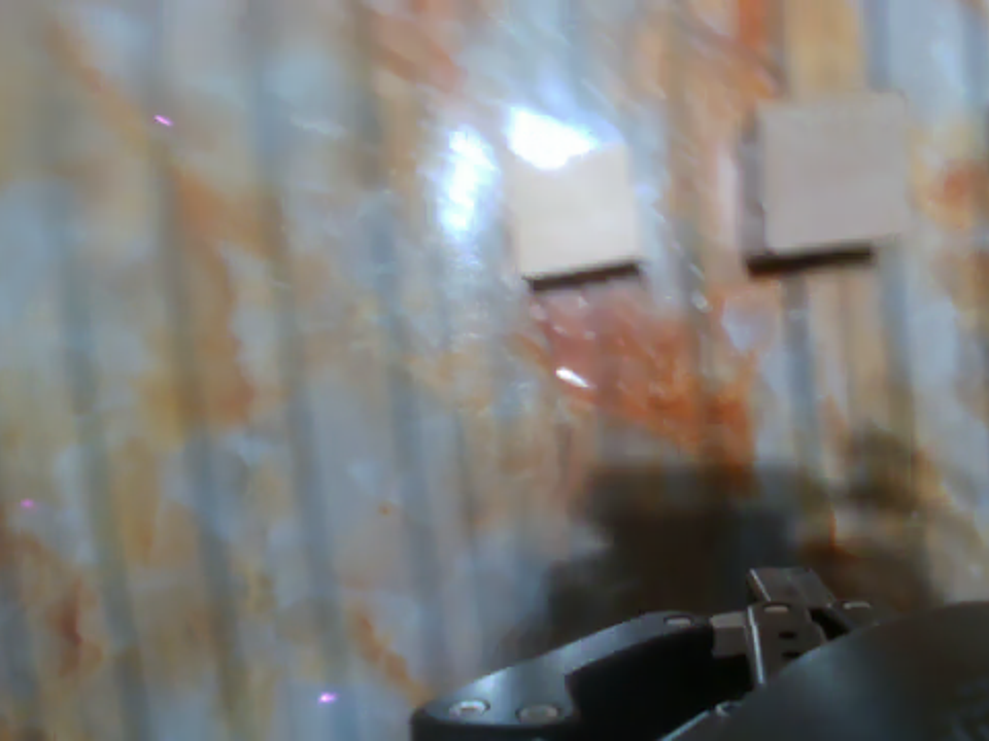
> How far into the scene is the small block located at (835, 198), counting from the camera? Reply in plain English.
Along the camera's viewing axis, the small block located at (835, 198) is 36.3 cm out.
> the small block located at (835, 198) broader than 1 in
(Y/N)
Y
